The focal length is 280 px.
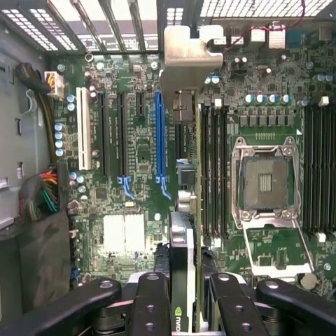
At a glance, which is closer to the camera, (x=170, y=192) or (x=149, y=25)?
(x=149, y=25)

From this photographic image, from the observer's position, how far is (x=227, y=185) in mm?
305

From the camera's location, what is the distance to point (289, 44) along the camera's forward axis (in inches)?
11.62

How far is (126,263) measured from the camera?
309 millimetres

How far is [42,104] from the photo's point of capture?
0.285 meters

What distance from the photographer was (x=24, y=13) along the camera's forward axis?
0.206 metres

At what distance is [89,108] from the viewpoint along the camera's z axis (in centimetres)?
29.8

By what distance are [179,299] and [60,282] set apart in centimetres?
17.6

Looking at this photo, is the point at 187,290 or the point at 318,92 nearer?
the point at 187,290

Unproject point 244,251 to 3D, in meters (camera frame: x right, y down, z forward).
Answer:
(0.087, 0.095, 0.311)

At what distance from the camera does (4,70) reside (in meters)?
0.222

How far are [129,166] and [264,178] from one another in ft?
0.492

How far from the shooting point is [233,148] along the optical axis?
30.3 cm

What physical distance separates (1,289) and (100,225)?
132 mm

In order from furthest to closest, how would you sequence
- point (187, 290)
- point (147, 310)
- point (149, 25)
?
point (149, 25) > point (187, 290) > point (147, 310)

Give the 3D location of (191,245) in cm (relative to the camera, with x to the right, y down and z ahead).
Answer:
(1.1, 3.7, 13.2)

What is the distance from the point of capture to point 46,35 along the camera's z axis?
0.809ft

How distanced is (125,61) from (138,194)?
0.478ft

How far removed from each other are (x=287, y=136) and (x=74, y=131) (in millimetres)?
234

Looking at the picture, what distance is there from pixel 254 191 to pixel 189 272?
19.6cm

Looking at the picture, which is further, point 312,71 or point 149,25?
point 312,71

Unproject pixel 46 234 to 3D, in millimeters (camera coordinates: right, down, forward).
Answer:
(-103, 57, 233)

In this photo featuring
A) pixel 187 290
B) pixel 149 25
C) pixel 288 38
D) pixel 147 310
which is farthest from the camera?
pixel 288 38
